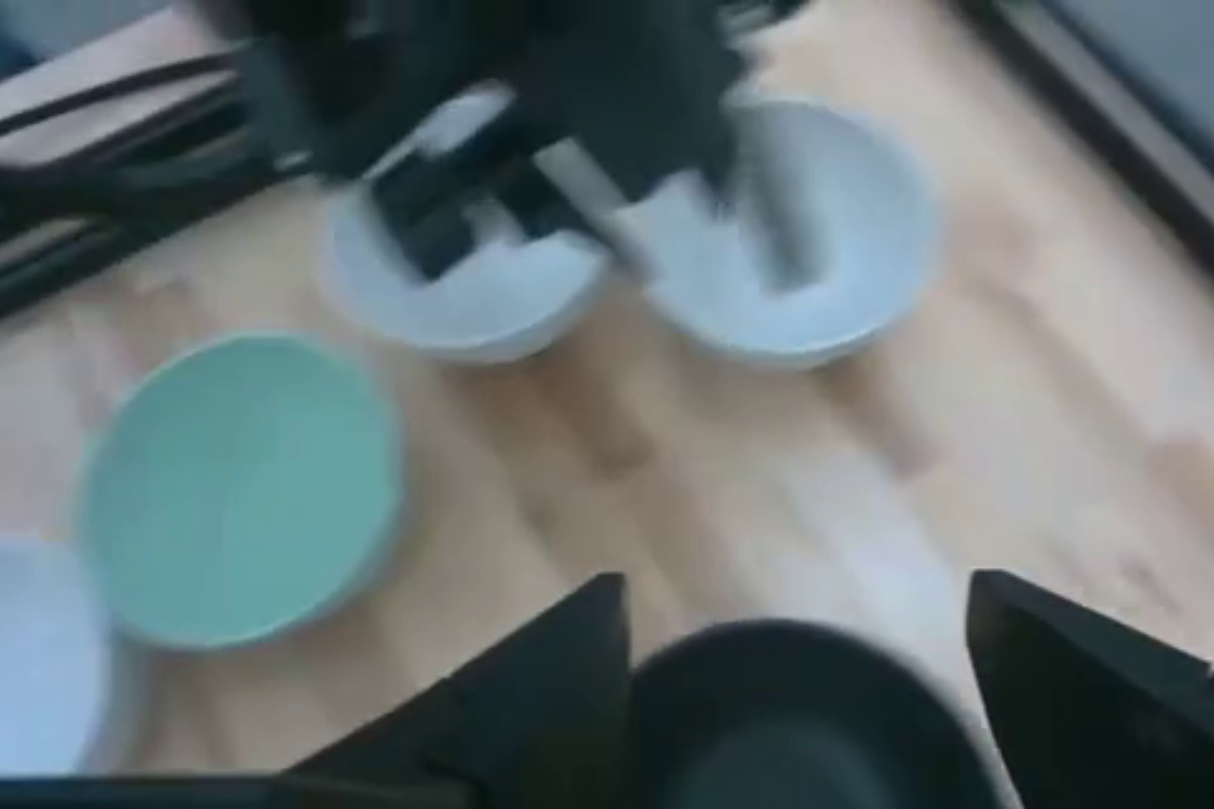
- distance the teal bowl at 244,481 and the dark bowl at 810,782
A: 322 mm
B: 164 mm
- A: 322 mm
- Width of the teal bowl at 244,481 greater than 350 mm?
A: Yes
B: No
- B: No
